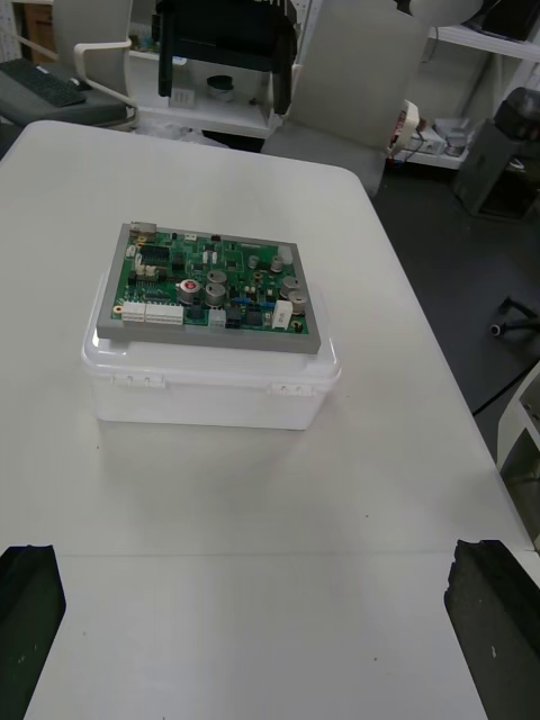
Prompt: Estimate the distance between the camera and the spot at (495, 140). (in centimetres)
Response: 239.8

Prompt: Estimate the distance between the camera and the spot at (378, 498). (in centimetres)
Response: 46.7

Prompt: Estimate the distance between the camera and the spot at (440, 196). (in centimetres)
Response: 274.4

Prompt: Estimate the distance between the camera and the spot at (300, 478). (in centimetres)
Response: 46.5

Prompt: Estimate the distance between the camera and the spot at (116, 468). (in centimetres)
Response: 43.1

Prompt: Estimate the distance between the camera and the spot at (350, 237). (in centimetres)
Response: 84.3

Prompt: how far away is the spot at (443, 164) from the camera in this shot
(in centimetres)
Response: 267.0

